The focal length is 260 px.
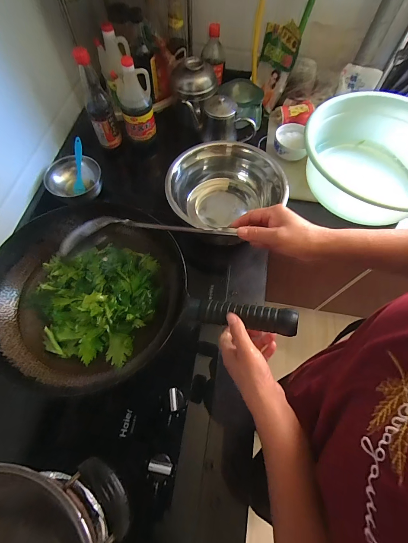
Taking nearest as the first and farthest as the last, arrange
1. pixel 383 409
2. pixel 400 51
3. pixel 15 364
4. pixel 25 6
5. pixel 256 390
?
pixel 383 409, pixel 256 390, pixel 15 364, pixel 25 6, pixel 400 51

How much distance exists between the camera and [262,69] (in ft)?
2.69

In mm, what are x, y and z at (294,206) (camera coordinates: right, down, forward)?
(250, -181, 736)

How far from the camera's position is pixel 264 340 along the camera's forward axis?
0.40m

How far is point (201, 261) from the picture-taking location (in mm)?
671

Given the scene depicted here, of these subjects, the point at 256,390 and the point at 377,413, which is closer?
the point at 377,413

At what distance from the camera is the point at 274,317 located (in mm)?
359

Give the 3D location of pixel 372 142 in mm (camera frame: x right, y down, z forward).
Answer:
(478, -367, 751)

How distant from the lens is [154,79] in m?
0.80

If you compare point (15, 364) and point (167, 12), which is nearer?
point (15, 364)

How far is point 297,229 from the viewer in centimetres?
34.5

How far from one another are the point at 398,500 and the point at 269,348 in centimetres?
25.2

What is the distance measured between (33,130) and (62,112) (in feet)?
0.30

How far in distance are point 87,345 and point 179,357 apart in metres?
0.30

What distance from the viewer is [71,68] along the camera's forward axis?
0.69m

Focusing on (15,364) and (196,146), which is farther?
(196,146)

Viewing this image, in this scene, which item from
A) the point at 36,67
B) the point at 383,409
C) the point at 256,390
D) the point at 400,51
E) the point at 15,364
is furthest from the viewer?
the point at 400,51

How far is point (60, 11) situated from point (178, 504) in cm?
122.2

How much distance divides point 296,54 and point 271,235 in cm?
71.8

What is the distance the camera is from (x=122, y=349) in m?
0.44

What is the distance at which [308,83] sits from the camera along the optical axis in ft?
2.71

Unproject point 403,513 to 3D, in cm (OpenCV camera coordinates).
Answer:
(10.8, 13.2, 14.4)

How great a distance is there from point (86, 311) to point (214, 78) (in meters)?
0.76
